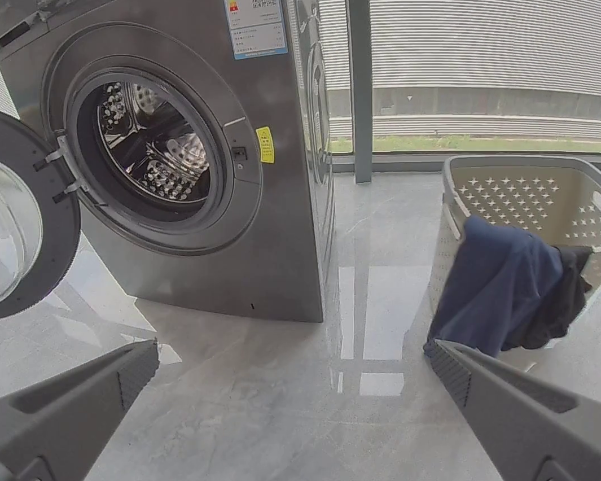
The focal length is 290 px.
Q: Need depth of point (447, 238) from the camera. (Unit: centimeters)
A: About 55.2 centimeters
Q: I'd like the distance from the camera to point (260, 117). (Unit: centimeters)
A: About 35.8 centimeters
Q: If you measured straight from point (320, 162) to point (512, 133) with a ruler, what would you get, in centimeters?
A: About 108.6 centimeters
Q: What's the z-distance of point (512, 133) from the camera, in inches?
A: About 41.5 inches
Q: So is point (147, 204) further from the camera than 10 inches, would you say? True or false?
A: True
